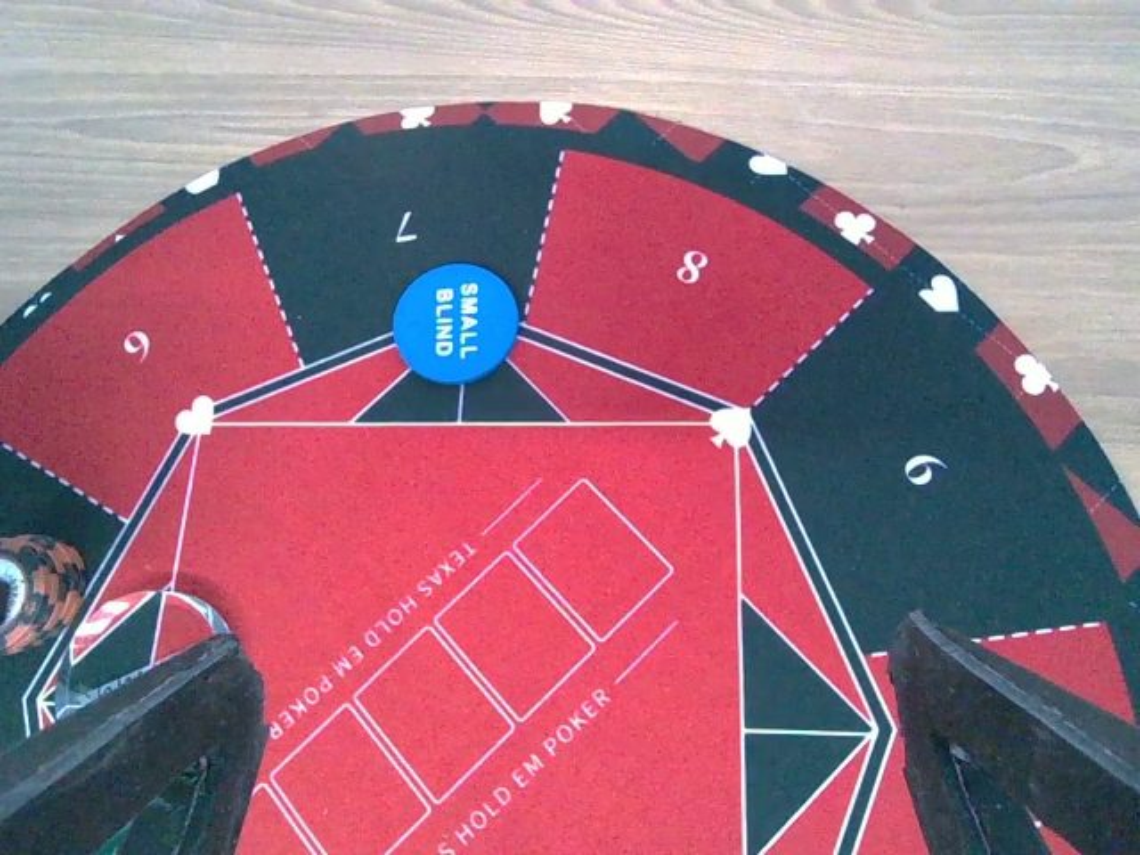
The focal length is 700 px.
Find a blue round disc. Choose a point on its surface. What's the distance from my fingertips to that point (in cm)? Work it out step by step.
Where the fingertips would meet: pixel (576, 669), depth ≈ 9.6 cm
Blue round disc: pixel (456, 316), depth ≈ 26.7 cm
Ahead = object depth - fingertip depth = 26.7 - 9.6 = 17.1 cm
Right of the fingertips ≈ -4.5 cm
Down from the fingertips ≈ -7.7 cm
Total distance = √(ahead² + right² + down²) = √(17.1² + (-4.5)² + (-7.7)²) = 19.3 cm
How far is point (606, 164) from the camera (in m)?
0.284
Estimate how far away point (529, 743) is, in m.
0.229
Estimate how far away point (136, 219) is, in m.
0.296
